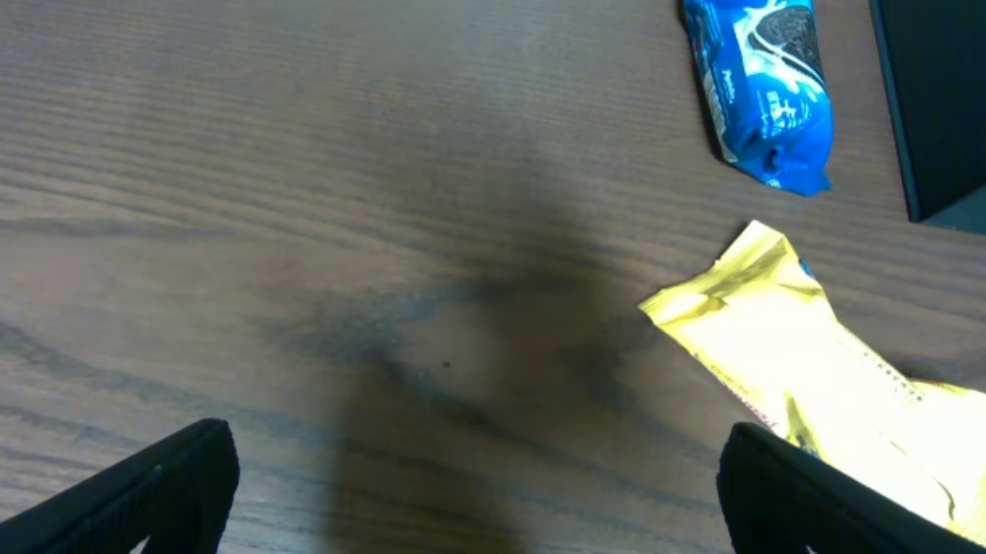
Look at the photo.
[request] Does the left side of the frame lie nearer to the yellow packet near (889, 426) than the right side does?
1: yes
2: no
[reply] 2: no
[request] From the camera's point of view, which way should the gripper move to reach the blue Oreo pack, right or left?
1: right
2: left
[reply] 1: right
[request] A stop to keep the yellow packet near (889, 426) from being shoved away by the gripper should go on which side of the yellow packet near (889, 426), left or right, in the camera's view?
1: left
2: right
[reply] 2: right
